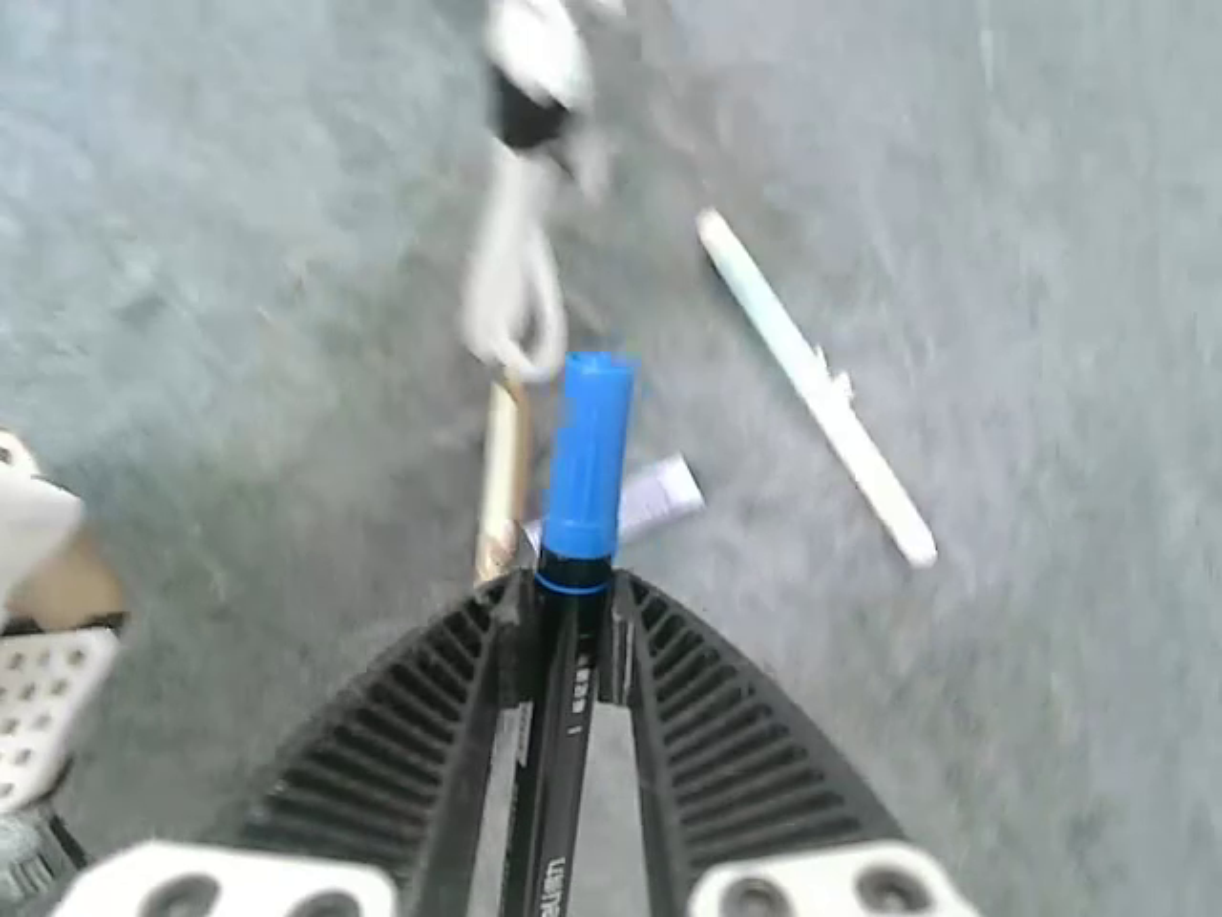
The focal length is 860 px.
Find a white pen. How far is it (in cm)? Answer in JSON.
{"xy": [812, 383], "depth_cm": 32.4}
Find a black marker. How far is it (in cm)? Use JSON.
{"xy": [587, 449], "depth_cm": 12.7}
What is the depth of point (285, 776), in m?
0.09
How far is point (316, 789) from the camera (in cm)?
8.8
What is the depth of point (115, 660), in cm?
28.4
